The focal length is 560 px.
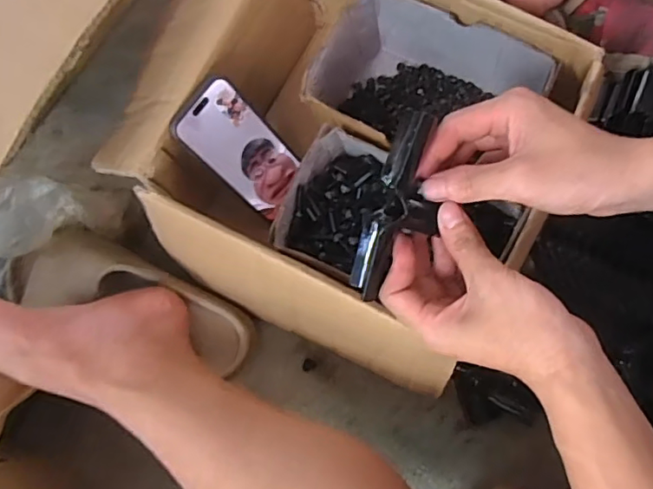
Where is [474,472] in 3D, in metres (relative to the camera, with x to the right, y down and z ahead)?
(0.144, 0.218, 0.515)

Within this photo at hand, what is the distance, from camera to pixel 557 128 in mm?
318

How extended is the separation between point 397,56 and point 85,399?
0.46 metres

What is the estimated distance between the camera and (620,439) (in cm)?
28.1

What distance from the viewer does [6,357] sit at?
47.6cm

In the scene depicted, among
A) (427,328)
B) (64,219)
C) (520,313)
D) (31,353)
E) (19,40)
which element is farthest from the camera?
(64,219)

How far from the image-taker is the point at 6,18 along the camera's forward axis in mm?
549

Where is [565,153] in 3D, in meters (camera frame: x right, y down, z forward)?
(0.142, -0.054, 0.314)

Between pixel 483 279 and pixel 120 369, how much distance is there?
12.17 inches

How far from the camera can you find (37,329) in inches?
19.07

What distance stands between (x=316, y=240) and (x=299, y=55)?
251 millimetres

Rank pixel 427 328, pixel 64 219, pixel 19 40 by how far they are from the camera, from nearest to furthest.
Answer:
pixel 427 328
pixel 19 40
pixel 64 219

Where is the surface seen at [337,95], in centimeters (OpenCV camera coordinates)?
(1.7, -16.4, 62.6)

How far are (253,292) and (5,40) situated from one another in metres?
0.31

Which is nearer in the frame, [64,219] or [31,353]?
[31,353]

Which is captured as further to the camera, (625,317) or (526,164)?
(625,317)

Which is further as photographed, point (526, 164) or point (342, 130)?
point (342, 130)

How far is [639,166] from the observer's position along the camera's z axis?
30.4cm

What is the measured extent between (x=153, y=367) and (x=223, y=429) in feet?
0.30

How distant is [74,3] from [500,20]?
0.38m

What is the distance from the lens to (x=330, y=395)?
1.824 ft

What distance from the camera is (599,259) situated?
0.51 meters

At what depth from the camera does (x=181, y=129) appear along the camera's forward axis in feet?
1.66
